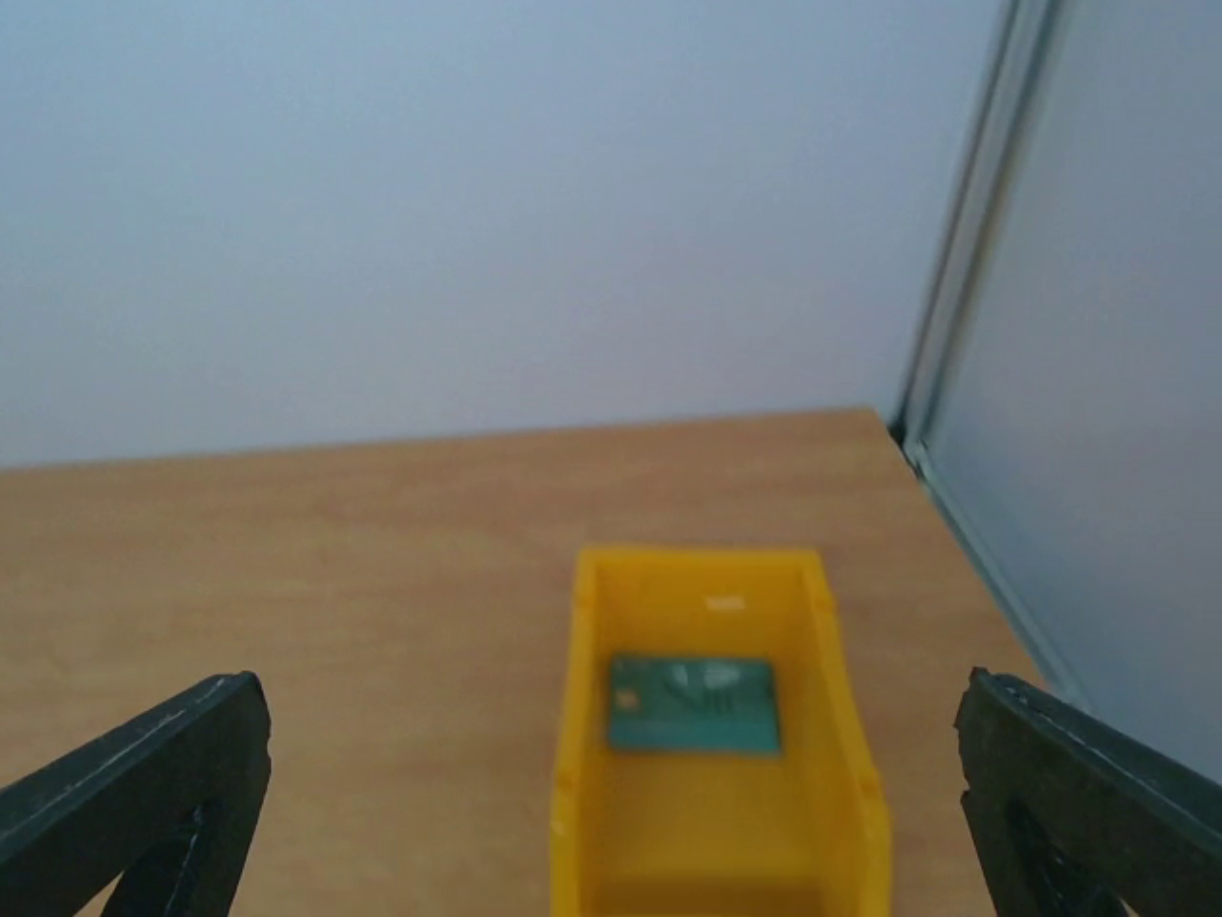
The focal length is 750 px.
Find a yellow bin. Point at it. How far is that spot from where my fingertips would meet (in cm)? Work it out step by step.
Where the fingertips would meet: pixel (610, 719), depth ~ 9.5 cm
Yellow bin: pixel (663, 831), depth ~ 34.1 cm
Forward = object depth - fingertip depth = 34.1 - 9.5 = 24.6 cm
Right of the fingertips ~ 2.6 cm
Down from the fingertips ~ 13.9 cm
Distance = sqrt(forward**2 + right**2 + down**2) = sqrt(24.6**2 + 2.6**2 + 13.9**2) = 28.4 cm
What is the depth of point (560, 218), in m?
0.48
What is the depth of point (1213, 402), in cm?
33.6
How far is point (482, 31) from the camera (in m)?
0.41
